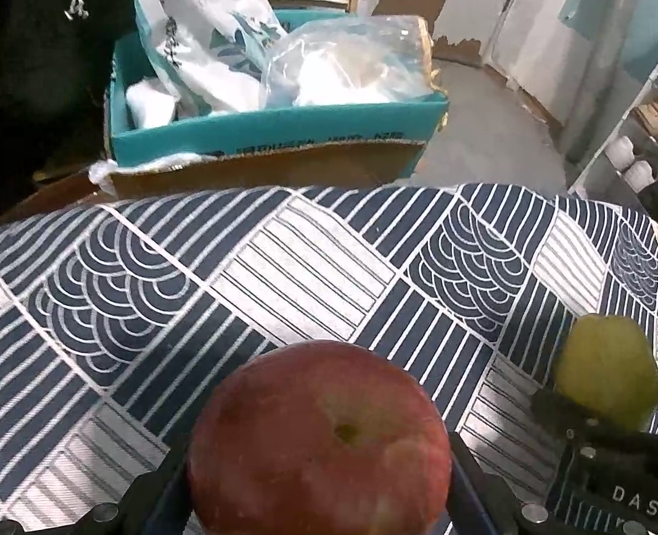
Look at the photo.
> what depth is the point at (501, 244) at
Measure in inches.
9.2 inches.
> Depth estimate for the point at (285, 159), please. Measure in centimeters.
36.4 centimeters.
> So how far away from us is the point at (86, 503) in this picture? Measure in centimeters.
10.8 centimeters.
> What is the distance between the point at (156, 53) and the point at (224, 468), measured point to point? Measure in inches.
15.4 inches.
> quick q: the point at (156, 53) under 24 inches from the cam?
Yes.
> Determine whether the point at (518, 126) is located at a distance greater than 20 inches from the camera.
Yes.
